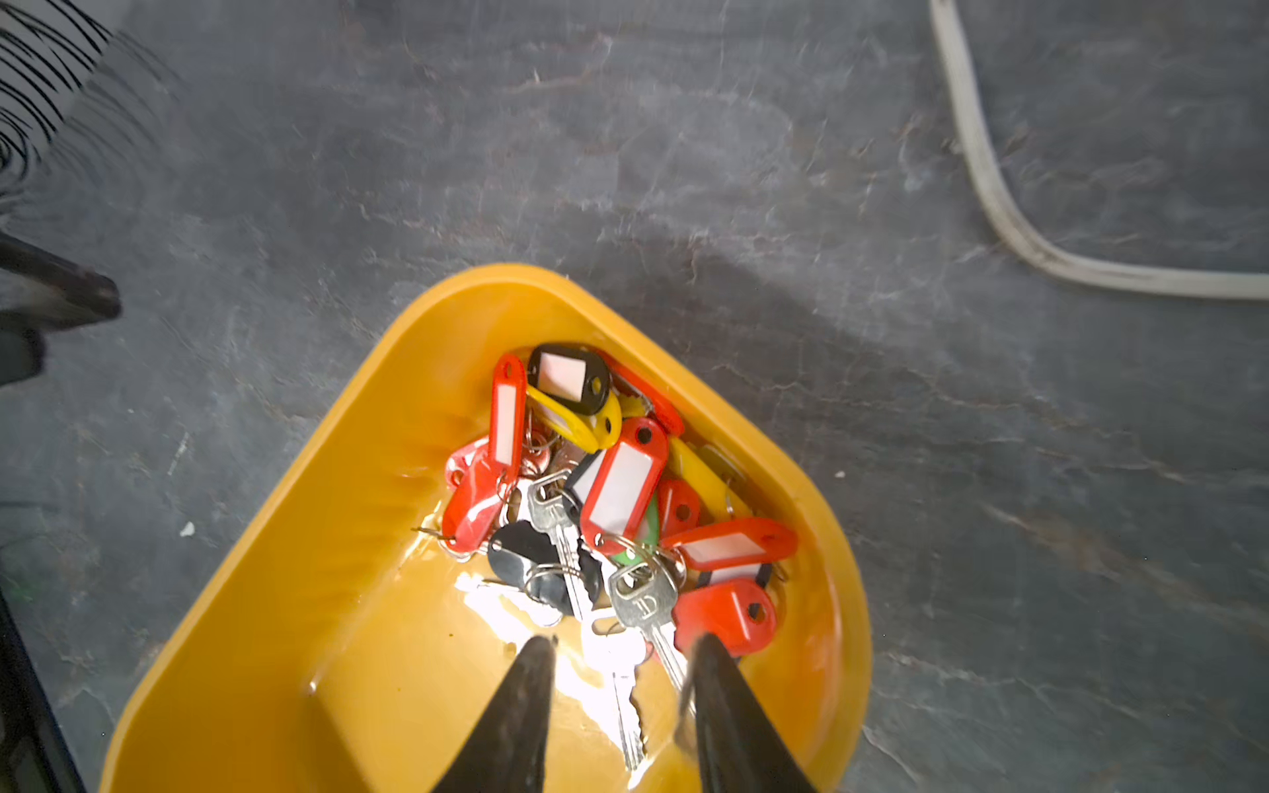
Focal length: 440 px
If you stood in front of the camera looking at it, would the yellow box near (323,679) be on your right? Yes.
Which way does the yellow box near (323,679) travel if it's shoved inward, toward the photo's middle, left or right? Right.
